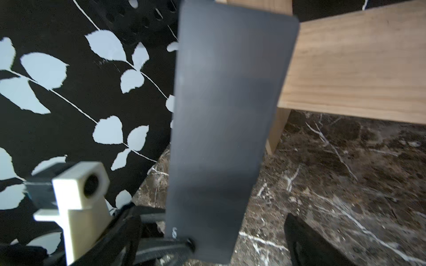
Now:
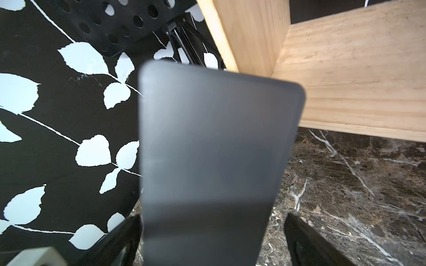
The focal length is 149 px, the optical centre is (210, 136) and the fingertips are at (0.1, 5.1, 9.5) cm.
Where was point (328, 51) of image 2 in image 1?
[321, 48]
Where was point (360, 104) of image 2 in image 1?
[341, 90]
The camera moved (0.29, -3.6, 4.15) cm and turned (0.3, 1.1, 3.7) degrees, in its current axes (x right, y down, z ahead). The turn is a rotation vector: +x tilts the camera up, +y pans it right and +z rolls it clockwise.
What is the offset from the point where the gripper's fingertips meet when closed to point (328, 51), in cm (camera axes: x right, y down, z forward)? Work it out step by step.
Same point in image 1: (321, 48)
Lens distortion: small
With the camera's turn undone = (321, 48) rotated by (-0.3, -1.1, -3.7) degrees = (311, 43)
Disparity in x = 311 - 328 = -17 px
Pixels from centre = 311 - 210 = 101 px
Depth = (focal length × move right - pixels from centre × move ahead) / disparity = (149 × 0.29 - 101 × 4.15) / (-17) = (43.21 - 419.15) / (-17) = -375.94 / (-17) = 22.1 cm
Right of the camera ≈ 17.4 cm
Down from the camera ≈ -11.8 cm
From the fingertips = (right, down, depth) - fingertips = (17.4, -11.8, 22.1) - (0.1, 5.1, 9.5) = (17.3, -16.9, 12.6) cm
Between the fingers? no
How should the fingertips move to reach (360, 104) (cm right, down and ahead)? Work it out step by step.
Same point in image 1: (341, 90)
Lens distortion: small
With the camera's turn undone = (341, 90) rotated by (-0.3, -1.1, -3.7) degrees = (333, 83)
Disparity in x = 333 - 360 = -27 px
Pixels from centre = 333 - 210 = 123 px
Depth = (focal length × move right - pixels from centre × move ahead) / disparity = (149 × 0.29 - 123 × 4.15) / (-27) = (43.21 - 510.45) / (-27) = -467.24 / (-27) = 17.3 cm
Right of the camera = (x - centre x) × depth / focal length = (360 - 210) × 17.3 / 149 = 17.4 cm
Down from the camera = (y - centre y) × depth / focal length = (104 - 136) × 17.3 / 149 = -3.7 cm
From the fingertips = (right, down, depth) - fingertips = (17.4, -3.7, 17.3) - (0.1, 5.1, 9.5) = (17.3, -8.8, 7.8) cm
Between the fingers? no
